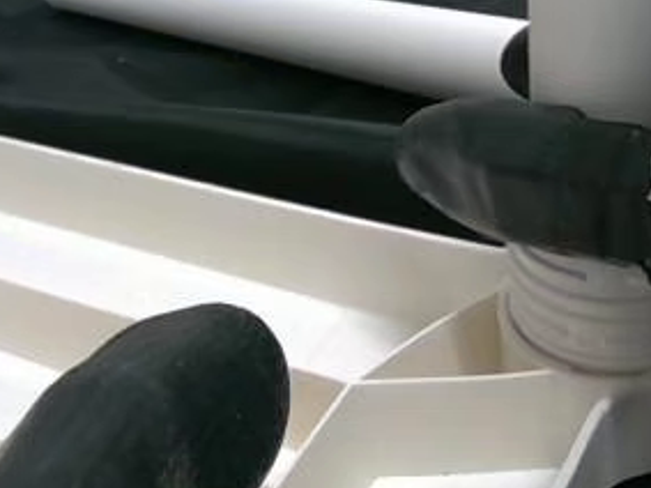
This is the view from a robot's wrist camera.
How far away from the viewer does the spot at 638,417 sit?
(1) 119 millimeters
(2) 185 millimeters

(2) 185 millimeters

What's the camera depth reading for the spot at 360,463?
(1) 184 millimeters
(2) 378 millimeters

(1) 184 millimeters

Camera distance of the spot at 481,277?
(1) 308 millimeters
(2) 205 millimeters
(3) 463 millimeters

(2) 205 millimeters

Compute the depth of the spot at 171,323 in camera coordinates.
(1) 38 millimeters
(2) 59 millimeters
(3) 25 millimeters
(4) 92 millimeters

(4) 92 millimeters

